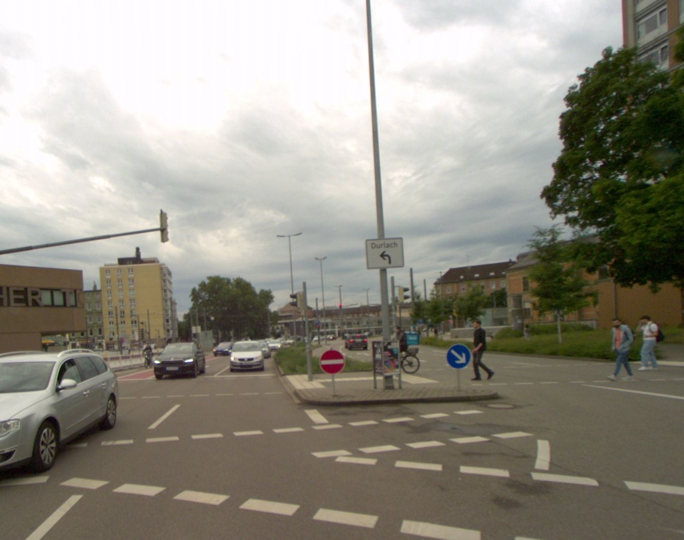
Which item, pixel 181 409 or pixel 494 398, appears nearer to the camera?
pixel 181 409

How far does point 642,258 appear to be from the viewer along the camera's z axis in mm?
28447

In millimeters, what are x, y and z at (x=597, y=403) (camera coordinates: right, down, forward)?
(5378, 3026, 11068)

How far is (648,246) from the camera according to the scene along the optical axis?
2448cm

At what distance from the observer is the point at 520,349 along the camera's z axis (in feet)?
96.1

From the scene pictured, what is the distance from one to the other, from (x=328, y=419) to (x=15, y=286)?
2785 cm

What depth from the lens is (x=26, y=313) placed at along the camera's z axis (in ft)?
86.9

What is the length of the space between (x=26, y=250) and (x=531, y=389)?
660 inches

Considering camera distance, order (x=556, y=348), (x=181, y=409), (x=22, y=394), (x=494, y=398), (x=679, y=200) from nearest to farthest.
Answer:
(x=22, y=394), (x=181, y=409), (x=494, y=398), (x=679, y=200), (x=556, y=348)

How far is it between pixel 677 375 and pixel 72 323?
3270 centimetres

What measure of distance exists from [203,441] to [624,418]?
7513mm

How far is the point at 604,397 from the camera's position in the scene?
12045mm

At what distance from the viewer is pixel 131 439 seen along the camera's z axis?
686 cm

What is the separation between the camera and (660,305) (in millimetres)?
43130

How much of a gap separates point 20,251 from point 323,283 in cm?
6309

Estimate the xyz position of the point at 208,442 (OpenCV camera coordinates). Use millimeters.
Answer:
(-2175, 2800, 6714)

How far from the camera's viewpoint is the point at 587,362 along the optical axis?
75.4 feet

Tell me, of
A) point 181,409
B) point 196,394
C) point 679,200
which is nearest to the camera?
point 181,409

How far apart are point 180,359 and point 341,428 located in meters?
12.2

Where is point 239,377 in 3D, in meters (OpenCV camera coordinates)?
(-4.61, 4.67, 18.94)

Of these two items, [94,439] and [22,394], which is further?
[94,439]

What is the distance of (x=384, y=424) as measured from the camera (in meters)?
8.40

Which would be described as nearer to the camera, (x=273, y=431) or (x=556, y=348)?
(x=273, y=431)
